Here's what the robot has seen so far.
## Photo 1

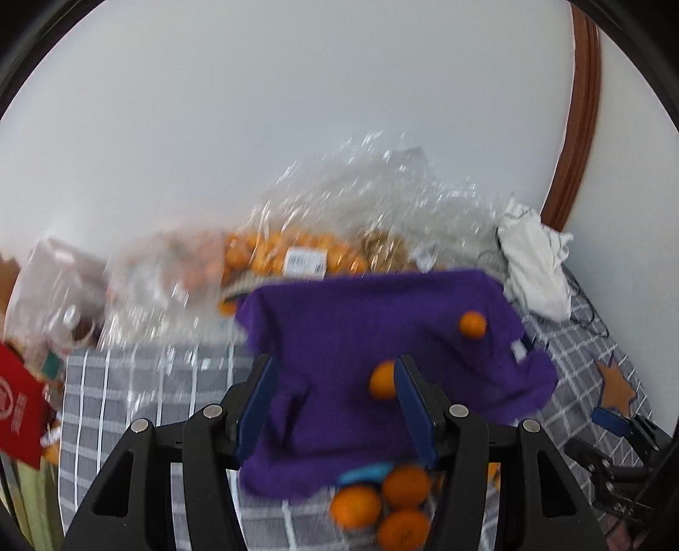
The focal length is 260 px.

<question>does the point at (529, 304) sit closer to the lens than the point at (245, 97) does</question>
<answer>no</answer>
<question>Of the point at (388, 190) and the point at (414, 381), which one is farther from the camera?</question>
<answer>The point at (388, 190), it's more distant.</answer>
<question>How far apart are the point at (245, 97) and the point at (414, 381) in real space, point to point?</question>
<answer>Roughly 38.9 cm in a straight line.</answer>
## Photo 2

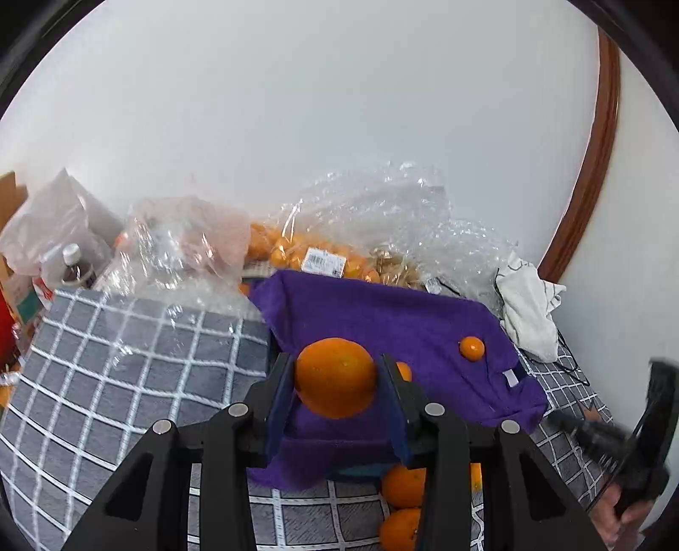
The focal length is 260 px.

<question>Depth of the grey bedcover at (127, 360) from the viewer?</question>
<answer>18.3 cm.</answer>
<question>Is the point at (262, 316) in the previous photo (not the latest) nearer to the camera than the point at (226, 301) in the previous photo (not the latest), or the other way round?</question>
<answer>The point at (262, 316) in the previous photo (not the latest) is closest.</answer>
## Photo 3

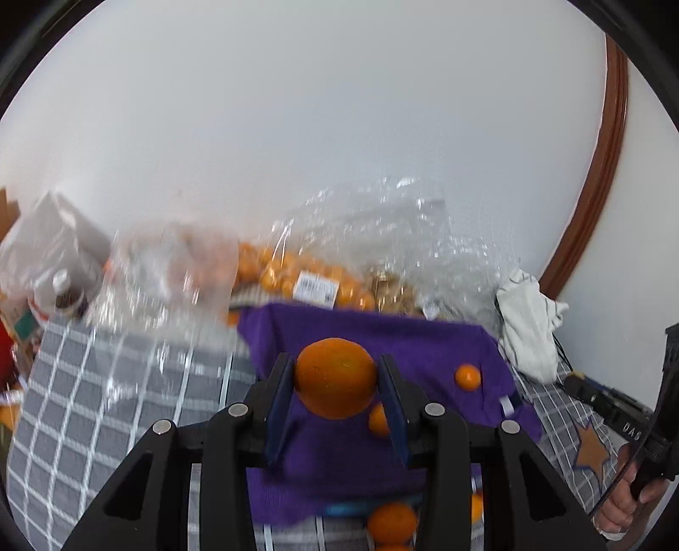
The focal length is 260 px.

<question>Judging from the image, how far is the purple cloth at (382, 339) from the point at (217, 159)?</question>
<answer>That's roughly 35.3 cm.</answer>
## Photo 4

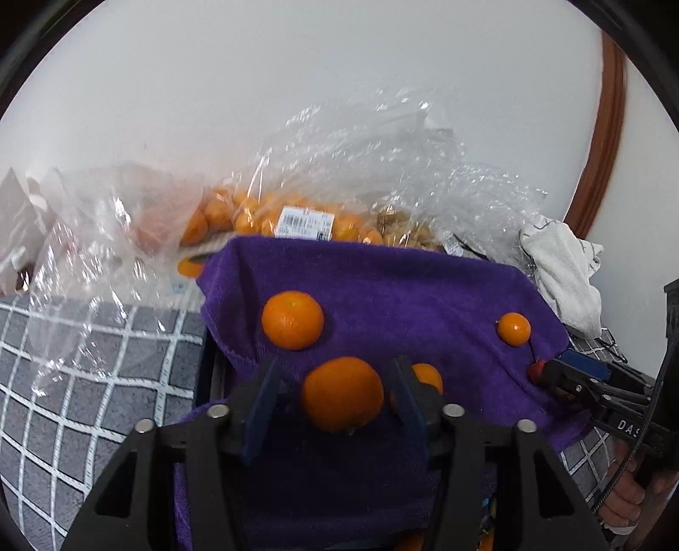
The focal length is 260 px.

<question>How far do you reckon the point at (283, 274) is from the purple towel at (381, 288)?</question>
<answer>approx 8.9 cm</answer>
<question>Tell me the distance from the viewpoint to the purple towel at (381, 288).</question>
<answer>That's 23.5 cm.</answer>
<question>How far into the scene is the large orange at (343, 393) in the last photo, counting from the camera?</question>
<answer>Maybe 10.4 cm.</answer>
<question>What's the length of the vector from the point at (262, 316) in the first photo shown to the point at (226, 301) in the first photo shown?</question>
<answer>~8.9 cm</answer>
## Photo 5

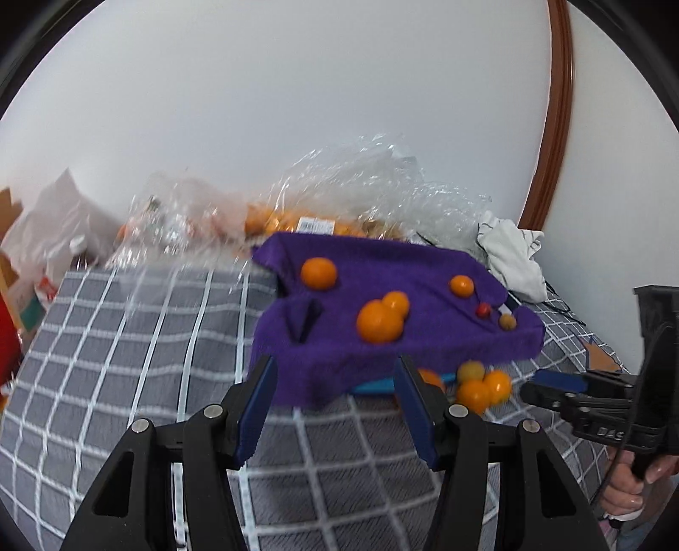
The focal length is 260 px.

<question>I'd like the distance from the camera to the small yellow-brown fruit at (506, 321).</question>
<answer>Maybe 28.9 cm.</answer>
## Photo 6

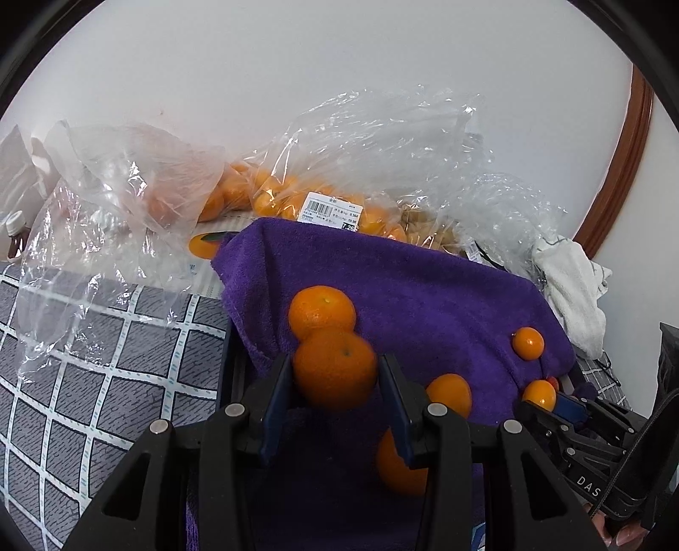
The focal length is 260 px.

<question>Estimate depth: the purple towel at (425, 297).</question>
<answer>Its depth is about 22.6 cm.</answer>
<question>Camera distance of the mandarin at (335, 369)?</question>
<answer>That's 10.7 cm.</answer>
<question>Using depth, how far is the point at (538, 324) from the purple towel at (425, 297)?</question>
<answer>Close to 16.5 cm.</answer>
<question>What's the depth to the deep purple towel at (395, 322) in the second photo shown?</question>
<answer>That's 33.8 cm.</answer>
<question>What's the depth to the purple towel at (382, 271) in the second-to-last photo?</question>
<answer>Around 36.5 cm.</answer>
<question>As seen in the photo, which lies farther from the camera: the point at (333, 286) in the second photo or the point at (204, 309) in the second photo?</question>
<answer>That would be the point at (333, 286) in the second photo.</answer>
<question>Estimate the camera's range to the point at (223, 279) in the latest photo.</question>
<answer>About 15.8 cm from the camera.</answer>
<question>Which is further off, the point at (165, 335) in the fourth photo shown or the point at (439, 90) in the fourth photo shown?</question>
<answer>The point at (439, 90) in the fourth photo shown is more distant.</answer>
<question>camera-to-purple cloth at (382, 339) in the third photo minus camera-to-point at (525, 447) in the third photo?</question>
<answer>The purple cloth at (382, 339) in the third photo sits 27.9 cm further back.</answer>
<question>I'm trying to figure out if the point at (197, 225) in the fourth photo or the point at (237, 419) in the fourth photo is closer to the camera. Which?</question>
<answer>It's the point at (237, 419) in the fourth photo.</answer>
